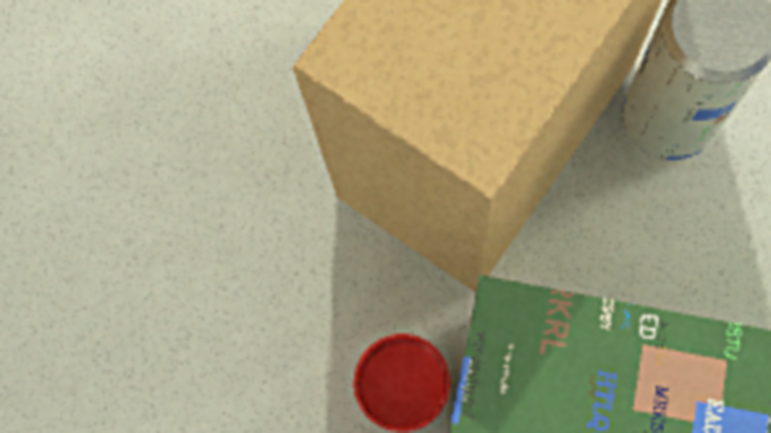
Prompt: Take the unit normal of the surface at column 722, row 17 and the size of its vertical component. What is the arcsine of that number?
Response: 90 deg.

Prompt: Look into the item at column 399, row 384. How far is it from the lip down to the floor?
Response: 0.7 inches.

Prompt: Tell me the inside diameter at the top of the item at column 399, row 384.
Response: 1.8 inches.

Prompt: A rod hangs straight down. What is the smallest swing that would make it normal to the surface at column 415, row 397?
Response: 0 deg.

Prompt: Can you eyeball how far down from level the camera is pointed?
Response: 77 deg.

